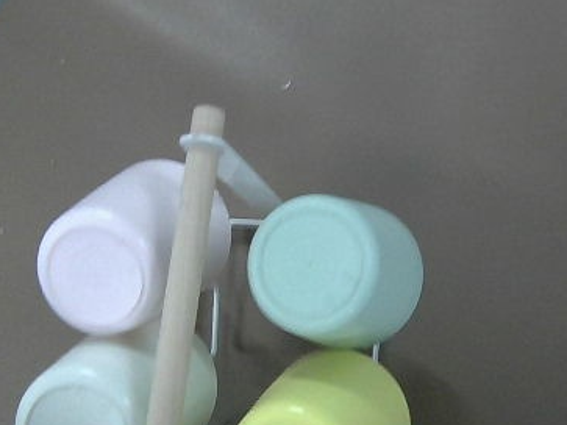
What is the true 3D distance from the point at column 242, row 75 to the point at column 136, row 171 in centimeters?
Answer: 16.5 cm
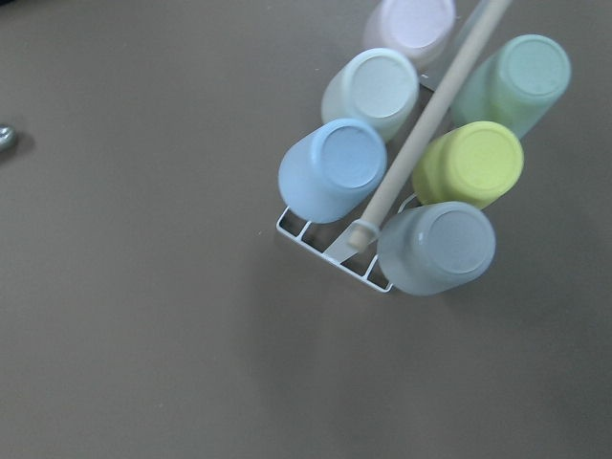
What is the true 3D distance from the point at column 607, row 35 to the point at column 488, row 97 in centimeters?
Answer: 31.2 cm
